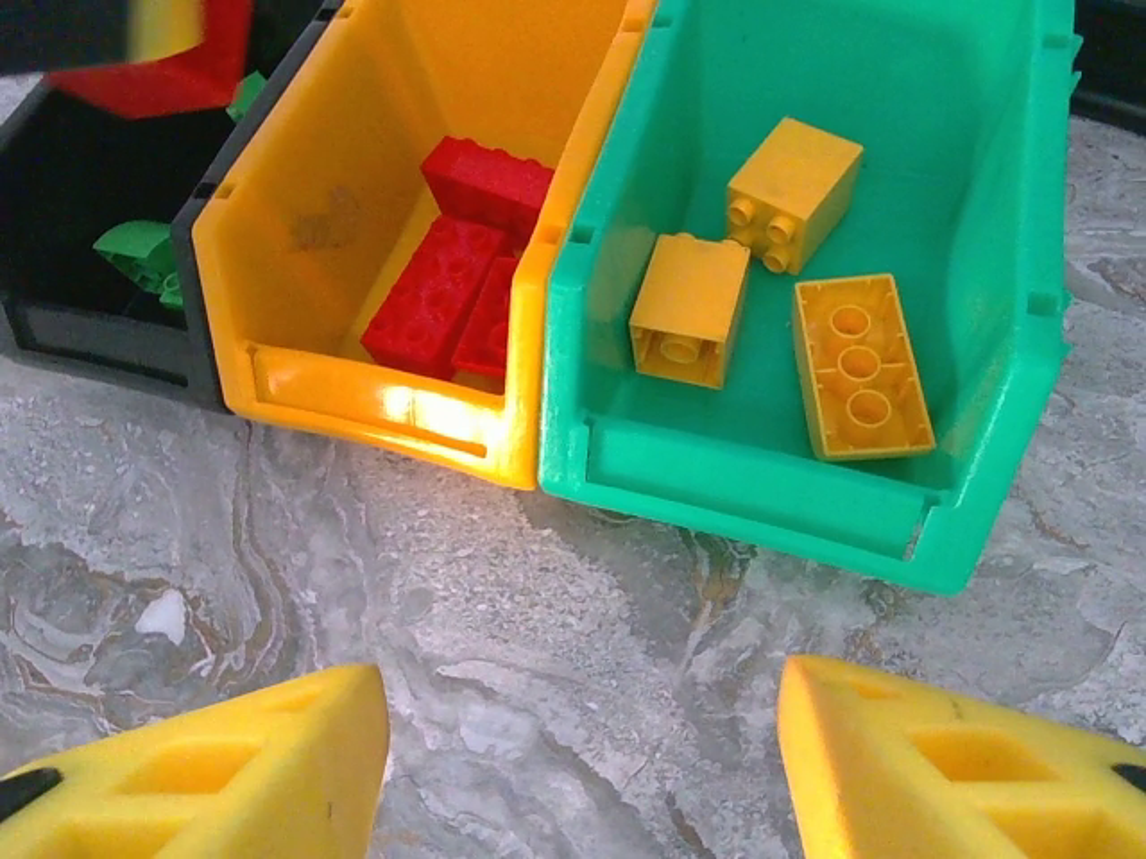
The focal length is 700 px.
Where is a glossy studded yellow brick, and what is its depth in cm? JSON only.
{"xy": [790, 195], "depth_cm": 23.9}
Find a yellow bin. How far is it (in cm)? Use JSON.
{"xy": [319, 213], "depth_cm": 25.9}
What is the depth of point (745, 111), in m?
0.270
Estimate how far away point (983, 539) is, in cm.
17.2
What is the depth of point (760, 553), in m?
0.223
